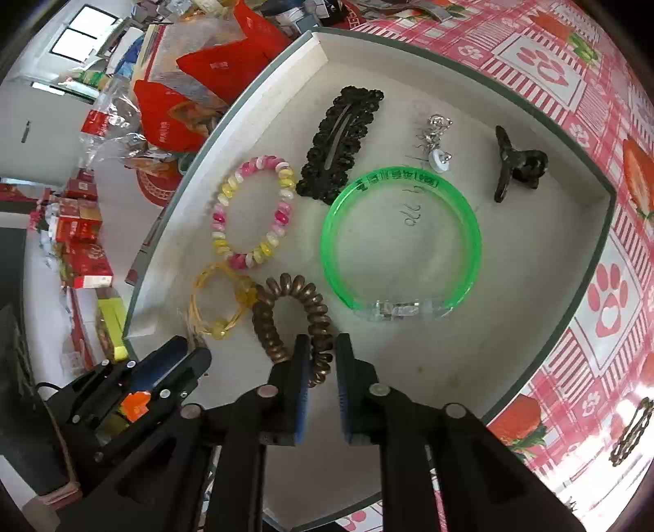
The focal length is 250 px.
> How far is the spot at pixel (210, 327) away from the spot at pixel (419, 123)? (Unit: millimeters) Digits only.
182
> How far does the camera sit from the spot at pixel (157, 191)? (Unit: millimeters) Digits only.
515
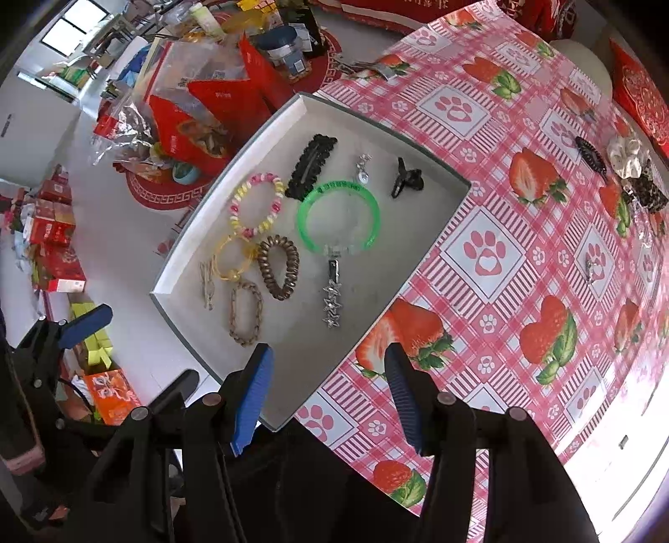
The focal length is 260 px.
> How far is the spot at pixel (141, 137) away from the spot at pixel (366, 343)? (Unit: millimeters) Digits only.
617
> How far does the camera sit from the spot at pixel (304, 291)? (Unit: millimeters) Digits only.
241
